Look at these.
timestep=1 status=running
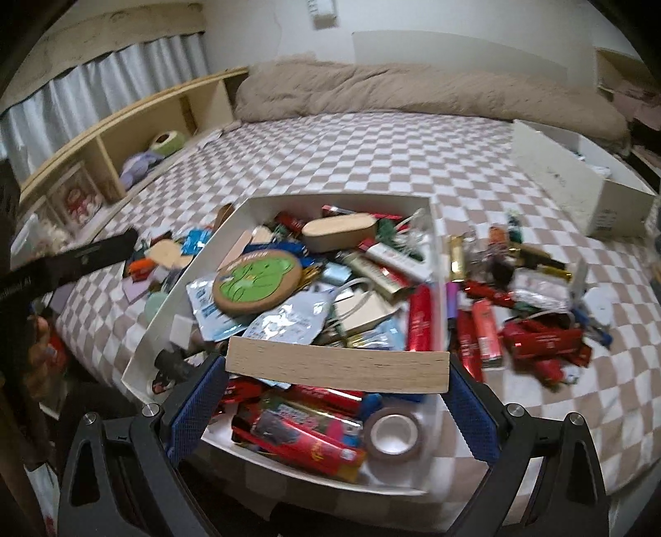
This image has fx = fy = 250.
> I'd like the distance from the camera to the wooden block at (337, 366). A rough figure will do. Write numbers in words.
Ten centimetres
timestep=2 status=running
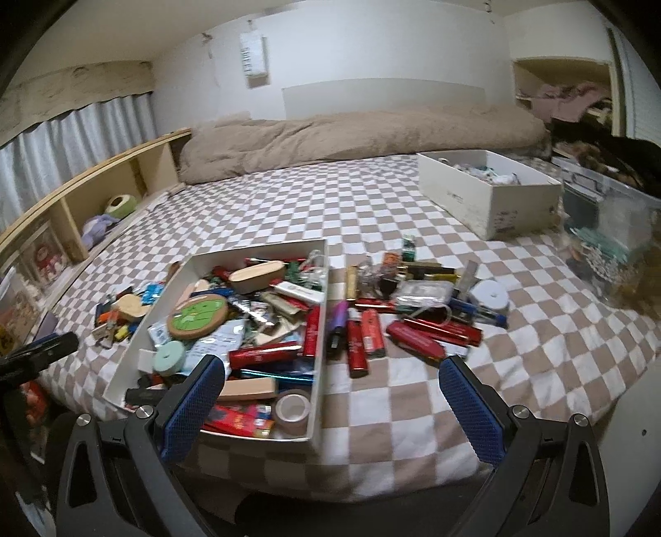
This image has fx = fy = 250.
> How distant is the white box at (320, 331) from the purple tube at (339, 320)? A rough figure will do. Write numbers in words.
Five centimetres
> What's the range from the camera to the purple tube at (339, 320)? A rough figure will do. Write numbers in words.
Thirty-one centimetres
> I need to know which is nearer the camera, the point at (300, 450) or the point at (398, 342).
The point at (300, 450)
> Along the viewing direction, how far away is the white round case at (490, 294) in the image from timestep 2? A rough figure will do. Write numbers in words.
Thirty centimetres
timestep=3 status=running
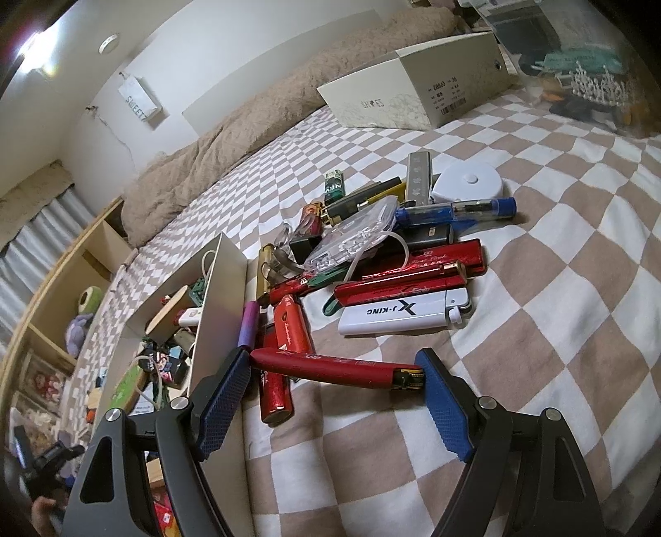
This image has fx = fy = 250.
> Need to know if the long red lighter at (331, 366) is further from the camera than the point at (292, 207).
No
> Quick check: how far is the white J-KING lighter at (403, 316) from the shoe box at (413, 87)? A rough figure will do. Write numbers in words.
Thirty centimetres
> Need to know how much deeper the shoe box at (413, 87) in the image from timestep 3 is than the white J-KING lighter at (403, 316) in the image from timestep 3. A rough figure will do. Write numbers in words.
Eleven centimetres
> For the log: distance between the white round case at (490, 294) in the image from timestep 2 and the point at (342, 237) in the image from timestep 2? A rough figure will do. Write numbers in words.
Thirty centimetres
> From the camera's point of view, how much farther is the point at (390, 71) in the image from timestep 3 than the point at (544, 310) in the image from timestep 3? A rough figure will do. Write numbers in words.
Sixteen centimetres
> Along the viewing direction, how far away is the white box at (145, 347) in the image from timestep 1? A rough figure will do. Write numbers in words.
Twenty centimetres
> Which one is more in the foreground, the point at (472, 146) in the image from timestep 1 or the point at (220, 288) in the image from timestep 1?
The point at (220, 288) in the image from timestep 1
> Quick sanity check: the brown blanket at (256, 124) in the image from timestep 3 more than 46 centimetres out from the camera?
Yes
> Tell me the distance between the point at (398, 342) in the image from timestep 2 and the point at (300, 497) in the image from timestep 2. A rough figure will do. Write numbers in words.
Twenty centimetres
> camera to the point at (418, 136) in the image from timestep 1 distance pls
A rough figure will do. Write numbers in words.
Fifty-nine centimetres
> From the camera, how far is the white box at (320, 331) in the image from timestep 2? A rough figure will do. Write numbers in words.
Twenty-six centimetres
